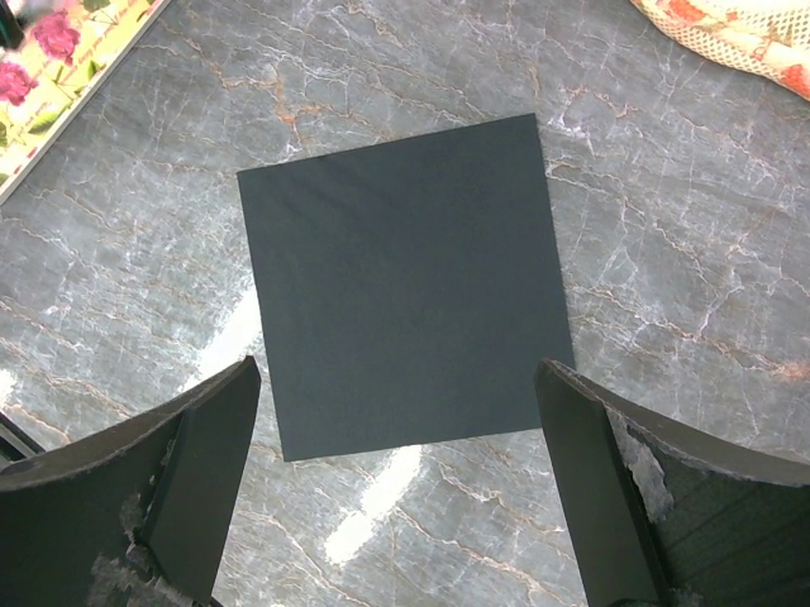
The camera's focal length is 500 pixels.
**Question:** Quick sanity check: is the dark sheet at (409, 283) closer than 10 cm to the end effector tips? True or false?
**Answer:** False

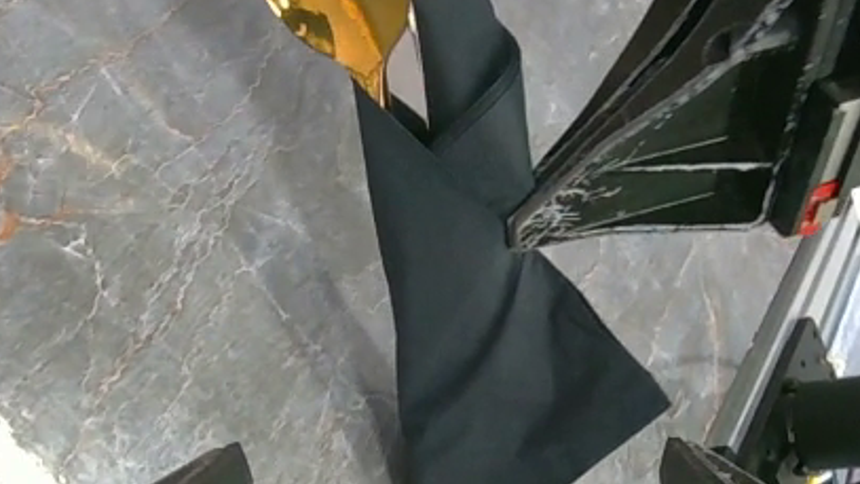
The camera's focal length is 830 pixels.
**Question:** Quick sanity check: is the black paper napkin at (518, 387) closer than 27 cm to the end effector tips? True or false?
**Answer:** True

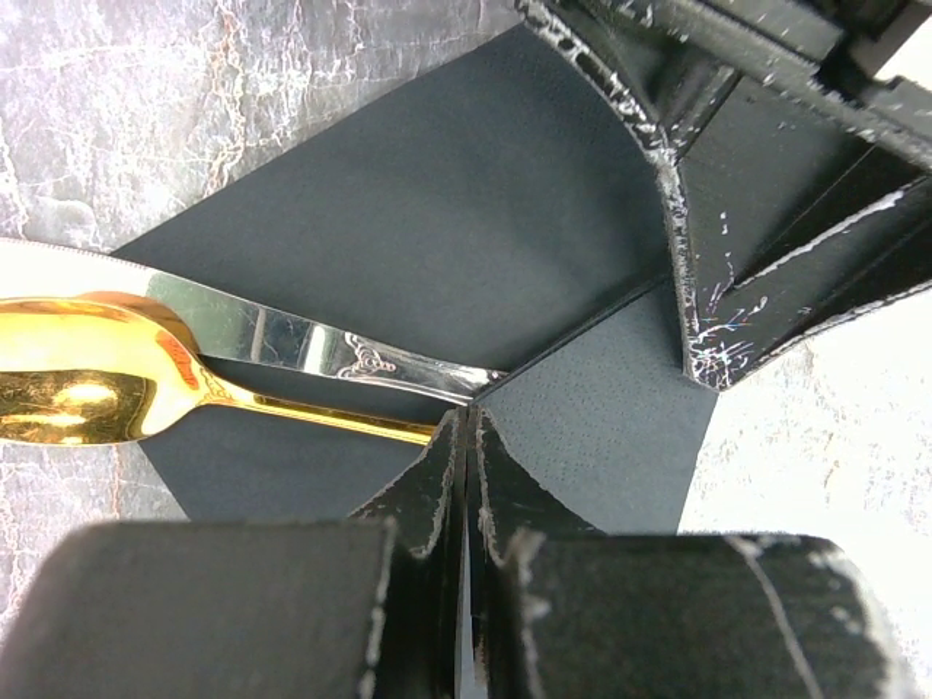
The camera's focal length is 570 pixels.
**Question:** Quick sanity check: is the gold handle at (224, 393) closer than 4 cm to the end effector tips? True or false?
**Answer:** False

